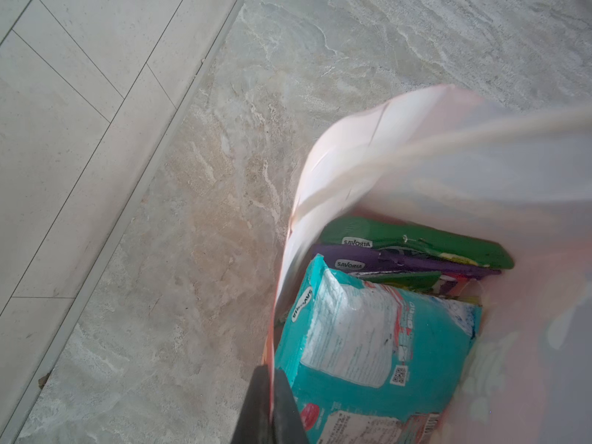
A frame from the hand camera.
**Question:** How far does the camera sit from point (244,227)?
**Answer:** About 13.5 inches

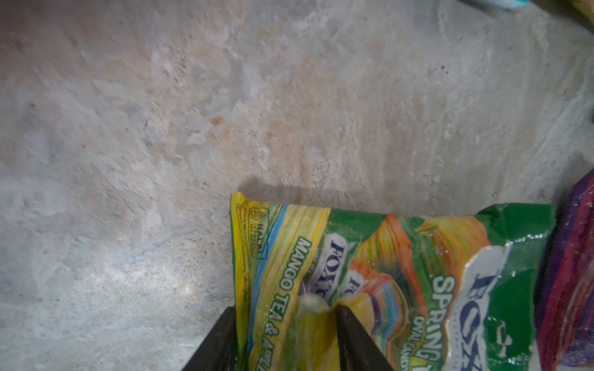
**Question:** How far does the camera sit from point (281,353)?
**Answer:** About 3.1 inches

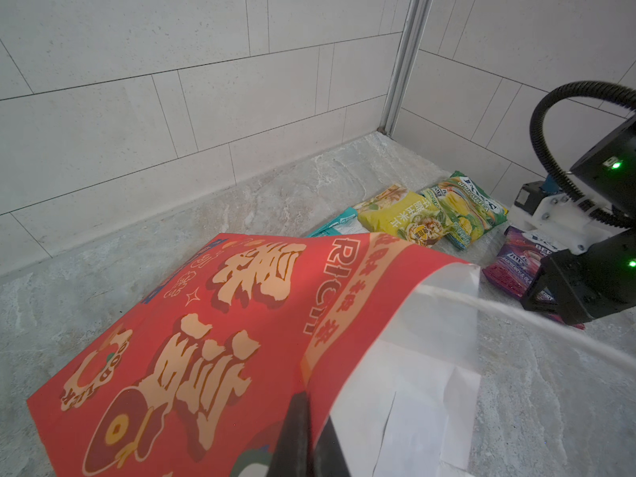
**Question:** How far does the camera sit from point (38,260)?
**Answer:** About 15.2 inches

